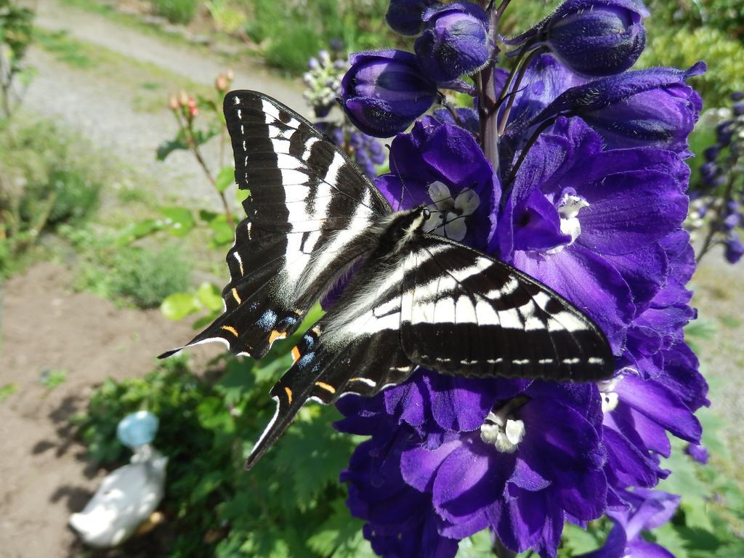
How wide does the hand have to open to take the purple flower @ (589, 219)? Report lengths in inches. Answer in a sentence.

To fit around the purple flower @ (589, 219), the fingers should spread 1.8 in.

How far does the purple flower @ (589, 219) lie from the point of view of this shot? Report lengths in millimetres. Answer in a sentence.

In this image, the depth of the purple flower @ (589, 219) is roughly 152 mm.

